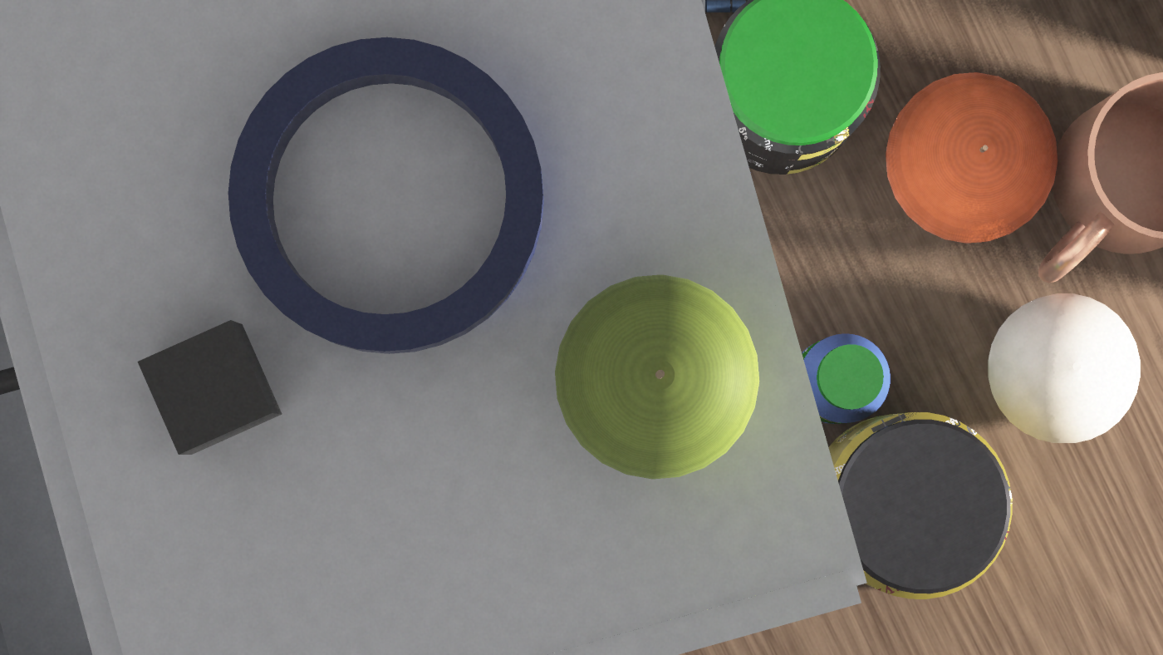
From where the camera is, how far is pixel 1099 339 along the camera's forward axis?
1367mm

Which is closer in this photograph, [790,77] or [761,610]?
[761,610]

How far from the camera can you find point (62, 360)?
93.8 cm

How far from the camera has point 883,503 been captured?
1.314m

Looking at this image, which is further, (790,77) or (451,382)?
(790,77)

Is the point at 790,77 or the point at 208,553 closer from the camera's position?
the point at 208,553

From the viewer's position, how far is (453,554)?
935 millimetres

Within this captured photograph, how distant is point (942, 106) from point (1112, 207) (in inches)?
3.79

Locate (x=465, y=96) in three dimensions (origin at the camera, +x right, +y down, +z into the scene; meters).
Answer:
(-0.037, -0.073, 0.917)

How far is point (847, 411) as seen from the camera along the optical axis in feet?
4.456

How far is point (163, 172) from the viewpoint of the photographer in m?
0.940

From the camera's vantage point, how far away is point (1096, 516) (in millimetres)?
1431

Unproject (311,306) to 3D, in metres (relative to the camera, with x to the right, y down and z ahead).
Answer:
(-0.085, -0.007, 0.914)

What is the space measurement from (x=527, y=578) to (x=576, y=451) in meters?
0.044

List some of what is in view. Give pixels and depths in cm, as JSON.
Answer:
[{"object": "jar", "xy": [922, 502], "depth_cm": 131.4}]

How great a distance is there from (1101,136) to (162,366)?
665mm

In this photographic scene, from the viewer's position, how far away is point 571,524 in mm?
936

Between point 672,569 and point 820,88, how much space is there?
42.7 cm
